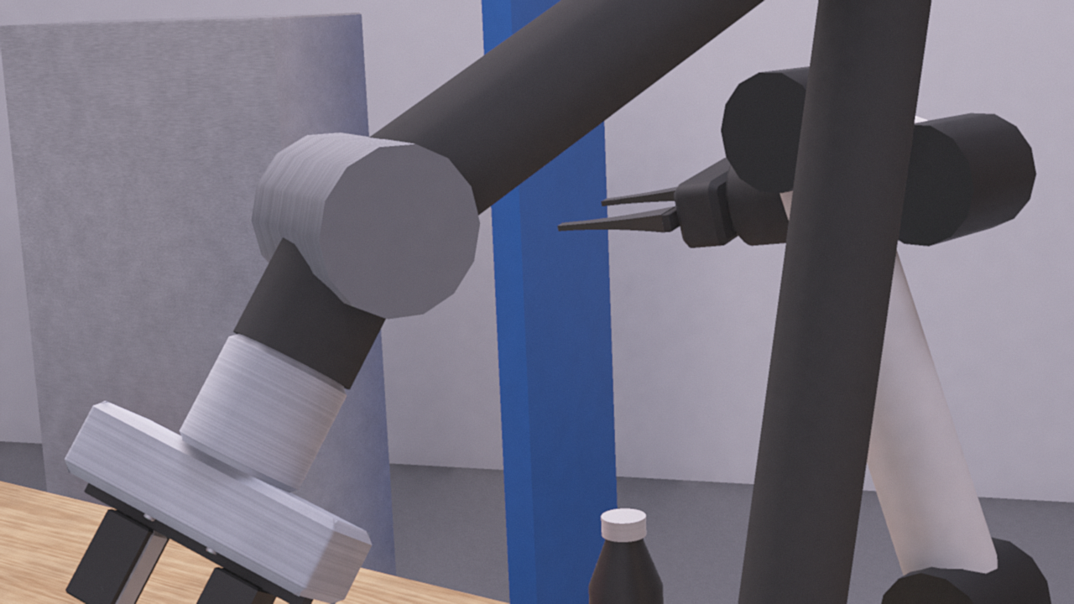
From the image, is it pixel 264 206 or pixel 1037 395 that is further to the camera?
pixel 1037 395

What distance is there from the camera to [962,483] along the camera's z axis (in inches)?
40.12

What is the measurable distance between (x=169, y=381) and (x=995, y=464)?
223.3 cm

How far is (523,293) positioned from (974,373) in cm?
151.7

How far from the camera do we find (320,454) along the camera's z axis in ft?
11.05

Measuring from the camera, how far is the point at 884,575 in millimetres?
3874

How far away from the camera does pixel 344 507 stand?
11.292ft

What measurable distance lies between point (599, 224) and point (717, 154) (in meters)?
3.35

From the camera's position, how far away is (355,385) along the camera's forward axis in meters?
3.44

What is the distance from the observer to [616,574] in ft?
3.53

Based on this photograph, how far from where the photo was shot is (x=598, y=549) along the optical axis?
3.78 m

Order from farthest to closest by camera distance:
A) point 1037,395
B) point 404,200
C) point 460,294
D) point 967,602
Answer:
point 460,294
point 1037,395
point 967,602
point 404,200

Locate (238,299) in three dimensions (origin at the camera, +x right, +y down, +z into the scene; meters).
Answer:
(-0.621, -0.004, 3.359)

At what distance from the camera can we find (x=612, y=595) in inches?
42.29

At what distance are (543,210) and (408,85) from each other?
1333mm

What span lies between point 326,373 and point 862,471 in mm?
311

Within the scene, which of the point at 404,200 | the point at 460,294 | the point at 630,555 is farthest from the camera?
the point at 460,294

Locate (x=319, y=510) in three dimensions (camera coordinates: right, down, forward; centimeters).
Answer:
(-9.1, 8.7, 67.7)

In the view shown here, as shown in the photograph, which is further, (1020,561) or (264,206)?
(1020,561)

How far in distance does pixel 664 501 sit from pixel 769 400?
12.049ft

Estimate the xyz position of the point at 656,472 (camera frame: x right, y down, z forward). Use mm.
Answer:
(348, 496, 4692)

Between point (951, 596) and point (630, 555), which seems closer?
point (951, 596)

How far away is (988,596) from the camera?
99.5 centimetres
